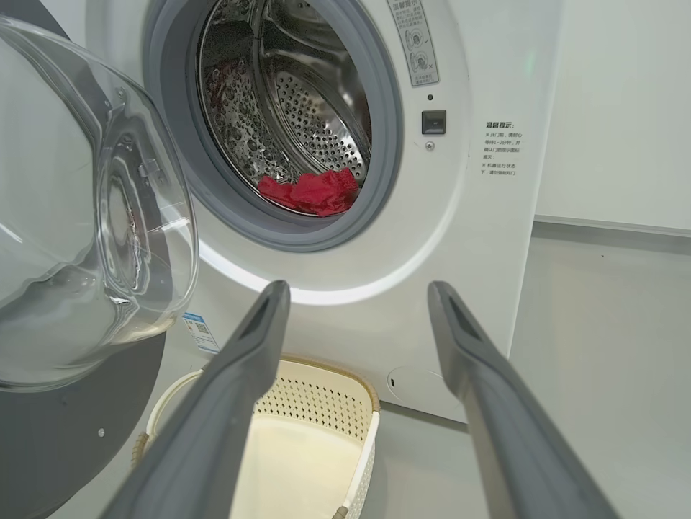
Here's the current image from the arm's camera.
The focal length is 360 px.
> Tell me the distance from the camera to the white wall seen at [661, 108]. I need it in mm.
681 millimeters from the camera.
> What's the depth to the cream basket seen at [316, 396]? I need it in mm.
Roughly 522 millimeters from the viewpoint.
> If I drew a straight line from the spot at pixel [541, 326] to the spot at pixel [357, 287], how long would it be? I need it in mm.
Around 450 millimeters, point to point.
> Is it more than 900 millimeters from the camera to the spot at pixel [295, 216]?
No.
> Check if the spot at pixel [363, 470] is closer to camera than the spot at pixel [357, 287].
Yes.
